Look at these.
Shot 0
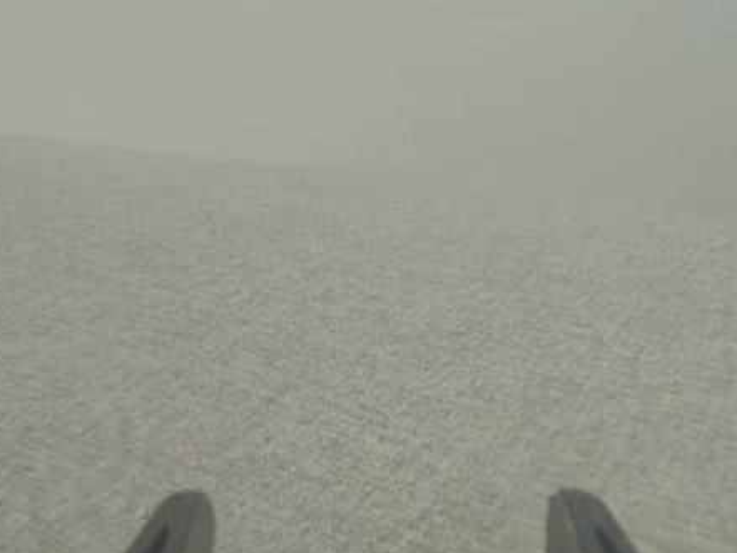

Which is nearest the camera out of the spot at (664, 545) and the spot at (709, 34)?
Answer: The spot at (664, 545).
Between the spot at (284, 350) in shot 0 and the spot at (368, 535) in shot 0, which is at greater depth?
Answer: The spot at (284, 350) in shot 0.
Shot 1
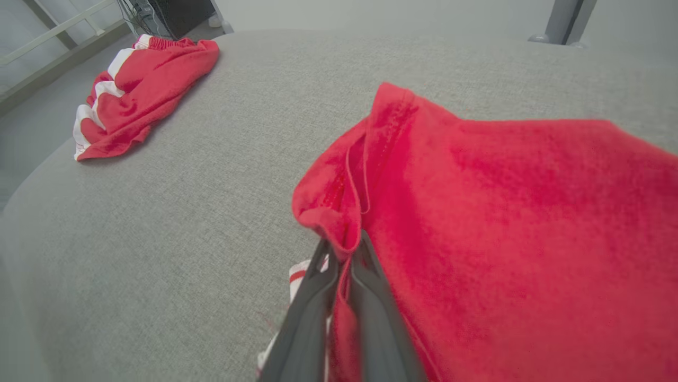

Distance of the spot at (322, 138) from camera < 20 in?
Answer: Yes.
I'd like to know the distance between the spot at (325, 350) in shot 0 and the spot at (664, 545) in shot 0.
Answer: 3 in.
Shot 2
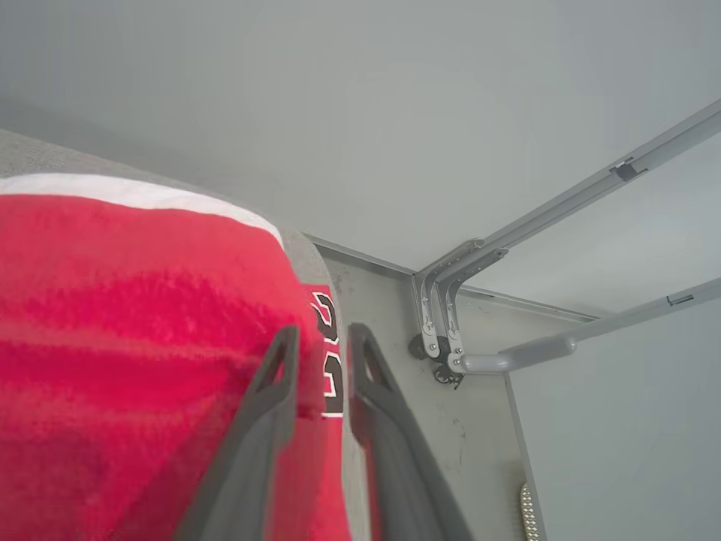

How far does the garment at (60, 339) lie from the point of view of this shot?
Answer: 4 in.
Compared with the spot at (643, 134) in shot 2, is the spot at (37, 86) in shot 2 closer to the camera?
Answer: Yes.
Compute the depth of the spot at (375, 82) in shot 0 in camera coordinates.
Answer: 28 in.
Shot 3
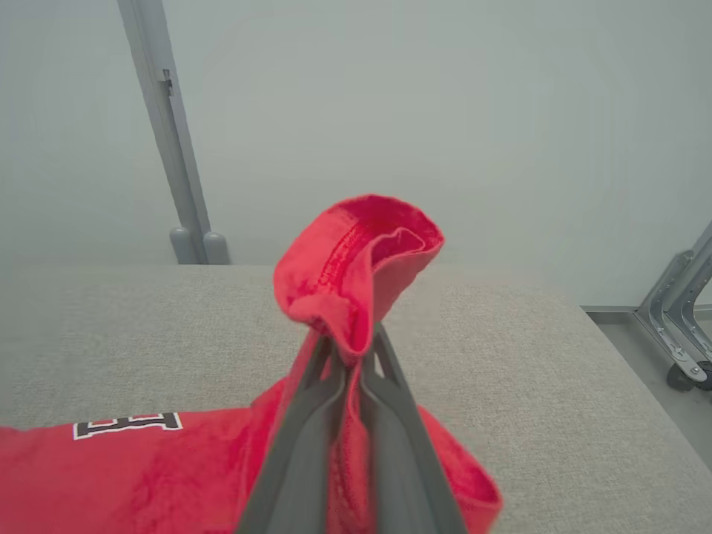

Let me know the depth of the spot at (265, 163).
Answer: 24 in.
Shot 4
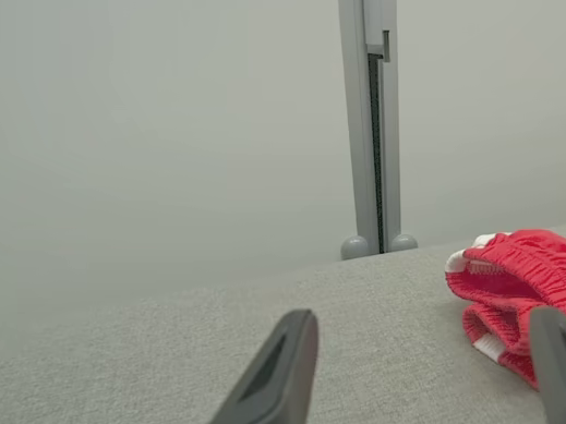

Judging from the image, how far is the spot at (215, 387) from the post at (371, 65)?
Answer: 20 in.
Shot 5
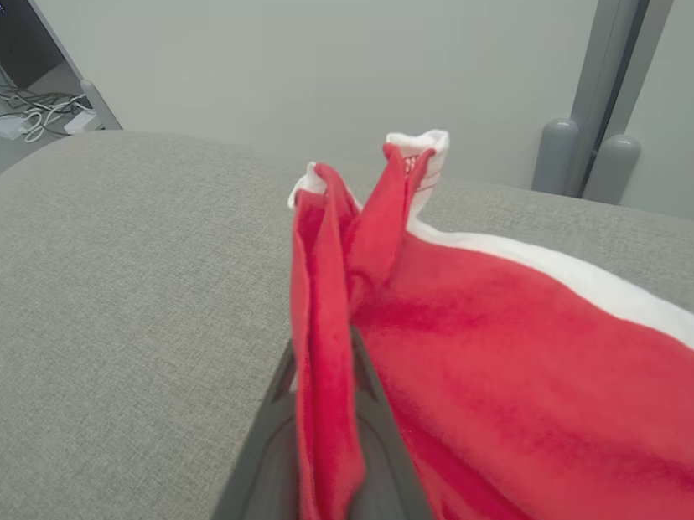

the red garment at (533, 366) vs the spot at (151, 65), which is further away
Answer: The spot at (151, 65).
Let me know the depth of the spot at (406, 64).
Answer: 22 in.
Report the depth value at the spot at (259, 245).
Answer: 10 in.
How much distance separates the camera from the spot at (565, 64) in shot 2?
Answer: 20 in.
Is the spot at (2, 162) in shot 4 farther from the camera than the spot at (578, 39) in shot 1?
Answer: Yes.
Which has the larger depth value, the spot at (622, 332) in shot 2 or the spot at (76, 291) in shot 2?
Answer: The spot at (622, 332) in shot 2.
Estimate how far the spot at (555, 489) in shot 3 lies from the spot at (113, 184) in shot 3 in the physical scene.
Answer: 29 in.
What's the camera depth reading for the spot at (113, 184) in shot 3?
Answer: 25 in.
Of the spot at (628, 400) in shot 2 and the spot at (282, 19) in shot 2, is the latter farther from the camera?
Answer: No.
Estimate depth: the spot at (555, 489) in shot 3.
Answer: 9 in.
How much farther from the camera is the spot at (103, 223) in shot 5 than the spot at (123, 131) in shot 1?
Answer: 2 in.
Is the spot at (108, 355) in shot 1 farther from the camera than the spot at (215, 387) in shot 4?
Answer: No.
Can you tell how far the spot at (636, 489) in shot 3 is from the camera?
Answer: 9 in.
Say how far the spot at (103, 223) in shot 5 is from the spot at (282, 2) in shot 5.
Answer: 17 in.
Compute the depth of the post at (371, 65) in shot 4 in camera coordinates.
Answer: 27 in.
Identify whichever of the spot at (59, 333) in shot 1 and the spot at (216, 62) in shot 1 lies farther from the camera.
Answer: The spot at (216, 62) in shot 1.
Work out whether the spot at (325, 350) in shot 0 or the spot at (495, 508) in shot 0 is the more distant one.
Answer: The spot at (325, 350) in shot 0.
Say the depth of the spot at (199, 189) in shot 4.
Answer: 28 in.
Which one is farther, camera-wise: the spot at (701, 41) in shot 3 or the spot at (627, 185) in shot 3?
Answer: The spot at (627, 185) in shot 3.
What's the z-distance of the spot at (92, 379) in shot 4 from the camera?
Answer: 12 in.
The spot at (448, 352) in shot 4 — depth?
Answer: 11 in.
